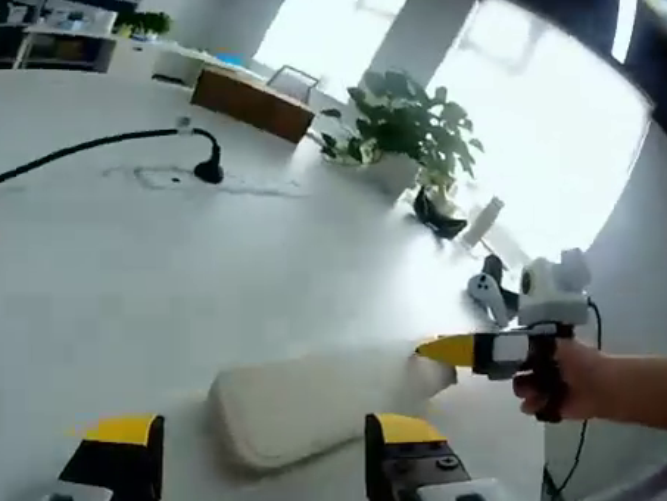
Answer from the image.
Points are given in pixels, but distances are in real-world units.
Based on this photo, what's the distance between pixel (x=69, y=398) and pixel (x=454, y=217)?
About 96.5cm
delta depth pixel (x=309, y=68) vs pixel (x=69, y=398)?
About 311.0cm
Give me the range from the camera to pixel (x=178, y=330).
About 17.4cm
Tell me: pixel (x=454, y=217) or pixel (x=464, y=395), which is nearer the camera?
Pixel (x=464, y=395)
Report the point-to-point distance between pixel (x=221, y=44) and pixel (x=464, y=395).
About 546.1cm
What's the straight distance from pixel (x=178, y=330) over to pixel (x=309, y=68)?
About 374.1cm
How far does pixel (x=221, y=44) lie from the point of view of this shot?
About 403.6cm
